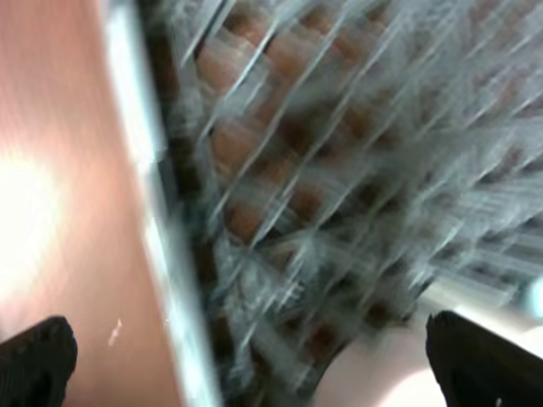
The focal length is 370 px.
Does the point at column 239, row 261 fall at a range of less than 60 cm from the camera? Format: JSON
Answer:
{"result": true}
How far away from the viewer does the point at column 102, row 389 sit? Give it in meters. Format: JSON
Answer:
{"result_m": 0.257}
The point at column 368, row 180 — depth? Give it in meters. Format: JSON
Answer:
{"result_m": 0.311}
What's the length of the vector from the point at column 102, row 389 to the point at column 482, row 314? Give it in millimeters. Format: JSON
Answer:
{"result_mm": 290}
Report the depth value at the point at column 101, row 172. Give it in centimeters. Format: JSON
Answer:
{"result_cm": 24.3}
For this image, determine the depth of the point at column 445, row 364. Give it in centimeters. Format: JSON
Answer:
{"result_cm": 8.5}
